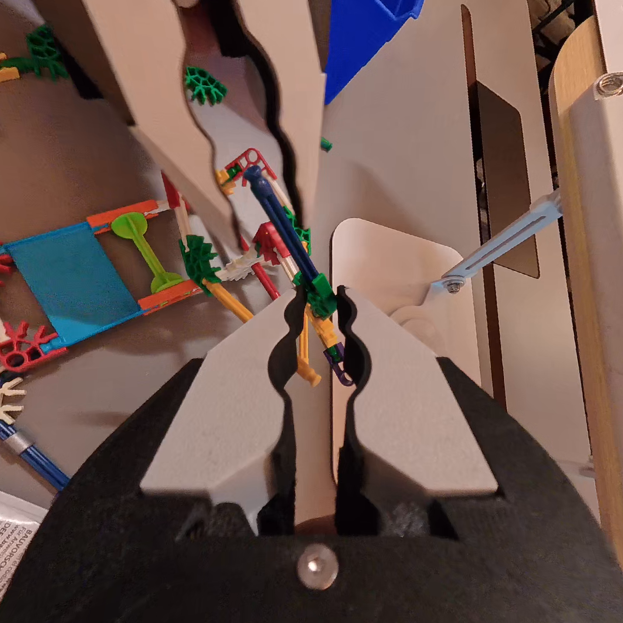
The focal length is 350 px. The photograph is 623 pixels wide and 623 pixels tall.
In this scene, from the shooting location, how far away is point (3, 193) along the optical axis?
19.0cm

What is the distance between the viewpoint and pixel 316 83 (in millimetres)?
143

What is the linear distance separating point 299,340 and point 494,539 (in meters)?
0.17

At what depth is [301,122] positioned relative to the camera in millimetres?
148

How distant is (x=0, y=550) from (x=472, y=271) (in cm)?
33.7

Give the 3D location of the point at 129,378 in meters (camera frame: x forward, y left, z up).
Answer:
(0.198, 0.102, -0.038)

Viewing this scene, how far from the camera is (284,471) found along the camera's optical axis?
7.4 cm

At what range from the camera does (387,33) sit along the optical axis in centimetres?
24.4

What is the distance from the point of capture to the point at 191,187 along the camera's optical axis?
145 millimetres

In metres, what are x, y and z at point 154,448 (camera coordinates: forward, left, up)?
(0.070, 0.031, -0.028)

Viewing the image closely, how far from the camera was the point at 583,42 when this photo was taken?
188 mm

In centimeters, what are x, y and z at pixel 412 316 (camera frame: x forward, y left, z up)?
(30.3, -8.8, -0.5)

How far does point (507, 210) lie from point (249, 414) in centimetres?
46.2

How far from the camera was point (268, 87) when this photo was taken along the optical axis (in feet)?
0.48

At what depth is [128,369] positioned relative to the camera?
0.652ft
